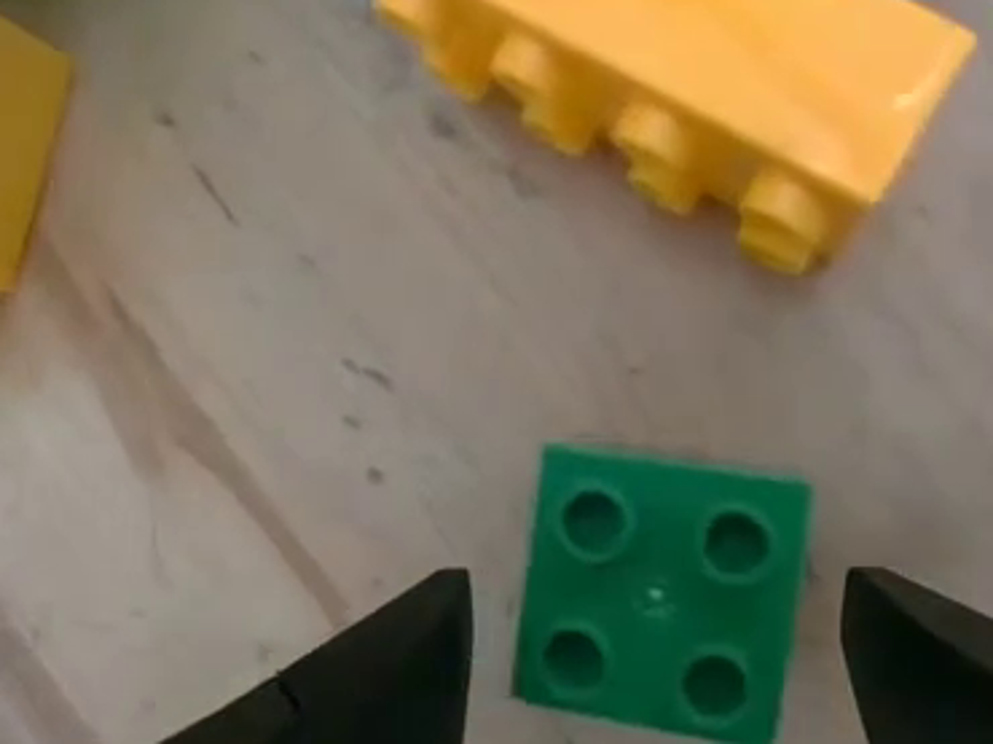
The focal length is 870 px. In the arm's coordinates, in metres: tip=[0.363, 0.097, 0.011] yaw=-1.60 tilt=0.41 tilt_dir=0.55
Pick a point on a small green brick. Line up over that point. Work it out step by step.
Small green brick: at (666, 568)
Spot straight below the gripper: (657, 600)
Offset right in the picture ~ 0.003 m
Offset up in the picture ~ 0.005 m
Picture right, in the arm's axes = (cos(yaw), sin(yaw)) = (cos(-1.60), sin(-1.60)) = (-0.029, -1.000)
Picture up, in the arm's axes = (-sin(yaw), cos(yaw)) = (1.000, -0.029)
Move = offset right * picture right + offset up * picture up = 0.003 * (-0.029, -1.000) + 0.005 * (1.000, -0.029) = (0.005, -0.003) m
New position = tip + move = (0.363, 0.097) + (0.005, -0.003) = (0.368, 0.094) m
Length of the move = sqrt(0.005**2 + (-0.003)**2) = 0.006 m
Lined up before the move (within 0.02 m)? 0.006 < 0.02, so yes
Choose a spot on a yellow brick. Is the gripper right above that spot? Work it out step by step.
Yellow brick: at (758, 73)
Spot straight below the gripper: (657, 600)
Offset right in the picture ~ 0.013 m
Offset up in the picture ~ 0.056 m
Picture right, in the arm's axes = (cos(yaw), sin(yaw)) = (cos(-1.60), sin(-1.60)) = (-0.029, -1.000)
Picture up, in the arm's axes = (-sin(yaw), cos(yaw)) = (1.000, -0.029)
Move = offset right * picture right + offset up * picture up = 0.013 * (-0.029, -1.000) + 0.056 * (1.000, -0.029) = (0.056, -0.015) m
New position = tip + move = (0.363, 0.097) + (0.056, -0.015) = (0.419, 0.082) m
Length of the move = sqrt(0.056**2 + (-0.015)**2) = 0.058 m
Lined up (within 0.02 m)? 0.058 >= 0.02, so no
